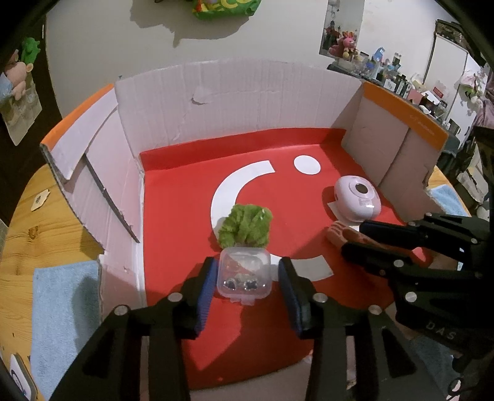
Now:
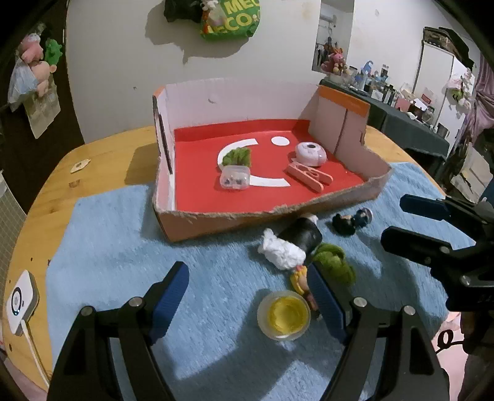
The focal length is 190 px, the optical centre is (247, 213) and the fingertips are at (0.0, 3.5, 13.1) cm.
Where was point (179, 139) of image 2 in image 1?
[149, 167]
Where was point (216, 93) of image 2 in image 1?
[205, 87]
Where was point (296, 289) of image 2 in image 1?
out of view
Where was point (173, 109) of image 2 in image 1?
[133, 119]
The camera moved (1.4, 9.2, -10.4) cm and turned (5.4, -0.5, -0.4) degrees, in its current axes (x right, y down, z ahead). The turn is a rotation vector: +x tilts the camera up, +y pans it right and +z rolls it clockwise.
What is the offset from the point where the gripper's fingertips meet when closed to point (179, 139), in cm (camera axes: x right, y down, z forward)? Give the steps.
Same point in image 1: (149, 167)
Lens distortion: too large to triangulate
Depth by eye ~ 28.7 cm
Right of the camera ~ -11.5 cm
Down from the camera ~ -12.5 cm
Offset = (right, down, depth) - fingertips = (-11.5, -12.5, 28.7) - (0.0, 3.5, 13.1) = (-11.5, -16.0, 15.6) cm
Would closing now pinch that exact spot? no
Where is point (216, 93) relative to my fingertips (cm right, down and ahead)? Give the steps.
Same point in image 1: (205, 87)
Lens distortion: too large to triangulate
Depth by eye ~ 25.6 cm
Right of the camera ~ -5.0 cm
Down from the camera ~ -19.2 cm
Offset = (right, down, depth) - fingertips = (-5.0, -19.2, 25.6) - (0.0, 3.5, 13.1) = (-5.0, -22.7, 12.5) cm
Would closing now pinch that exact spot? no
